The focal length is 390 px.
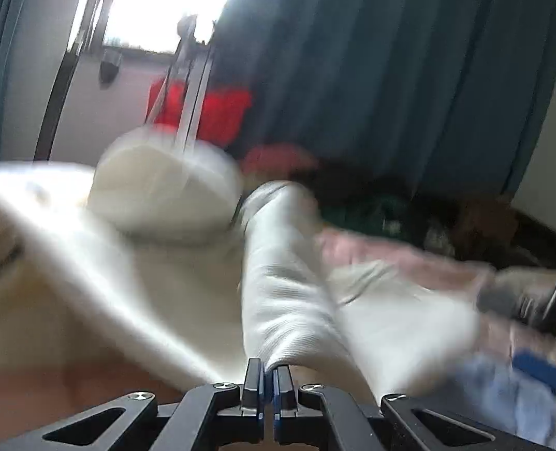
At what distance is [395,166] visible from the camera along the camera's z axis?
63.20 inches

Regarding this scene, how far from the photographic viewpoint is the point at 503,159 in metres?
1.646

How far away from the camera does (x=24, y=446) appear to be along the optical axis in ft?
0.182

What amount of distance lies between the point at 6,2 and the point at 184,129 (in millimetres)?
1264

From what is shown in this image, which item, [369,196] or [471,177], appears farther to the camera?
[471,177]

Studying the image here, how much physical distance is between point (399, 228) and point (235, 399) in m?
1.165

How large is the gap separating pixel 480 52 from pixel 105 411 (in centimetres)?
189.9

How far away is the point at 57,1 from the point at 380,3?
144.0 cm

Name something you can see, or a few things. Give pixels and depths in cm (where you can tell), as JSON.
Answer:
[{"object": "teal curtains", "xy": [394, 71], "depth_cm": 148.1}, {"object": "cream garment", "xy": [286, 309]}]

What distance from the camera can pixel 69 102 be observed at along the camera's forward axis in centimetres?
150.7

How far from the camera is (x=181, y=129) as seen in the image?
3.639ft

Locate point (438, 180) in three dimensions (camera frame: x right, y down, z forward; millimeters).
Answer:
(732, -223, 1647)

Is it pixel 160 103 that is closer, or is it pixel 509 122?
pixel 160 103

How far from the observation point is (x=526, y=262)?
120.6 centimetres

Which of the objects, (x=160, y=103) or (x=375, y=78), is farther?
(x=375, y=78)

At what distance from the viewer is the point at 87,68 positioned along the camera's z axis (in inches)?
58.15

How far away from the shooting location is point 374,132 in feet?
5.149

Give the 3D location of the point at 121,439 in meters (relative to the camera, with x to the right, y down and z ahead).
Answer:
(-0.033, 0.043, 0.066)
